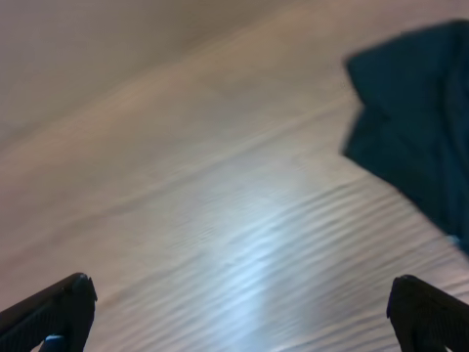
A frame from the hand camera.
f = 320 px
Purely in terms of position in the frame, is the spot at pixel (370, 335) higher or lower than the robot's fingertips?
The spot at pixel (370, 335) is lower in the frame.
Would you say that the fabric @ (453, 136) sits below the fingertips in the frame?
Nope.
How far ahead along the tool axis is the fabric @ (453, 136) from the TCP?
24.2 centimeters from the fingertips.
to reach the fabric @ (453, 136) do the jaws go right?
yep
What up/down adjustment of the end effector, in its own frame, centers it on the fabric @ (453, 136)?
The gripper should go 2.8 centimeters down.
